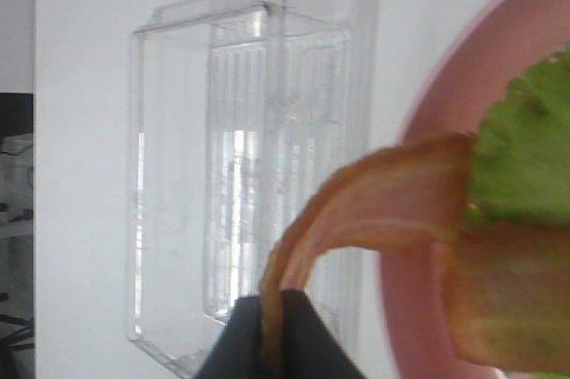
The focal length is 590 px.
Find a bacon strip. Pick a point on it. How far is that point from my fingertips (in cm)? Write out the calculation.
Where the fingertips would meet: at (261, 336), depth ≈ 12.0 cm
Bacon strip: at (541, 298), depth ≈ 17.2 cm
Forward = object depth - fingertip depth = 17.2 - 12.0 = 5.2 cm
Right of the fingertips ≈ 8.1 cm
Down from the fingertips ≈ 0.2 cm
Distance = sqrt(forward^2 + right^2 + down^2) = sqrt(5.2^2 + 8.1^2 + 0.2^2) = 9.6 cm
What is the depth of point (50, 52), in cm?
59.8
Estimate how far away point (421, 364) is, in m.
0.218
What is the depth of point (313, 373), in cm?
8.6
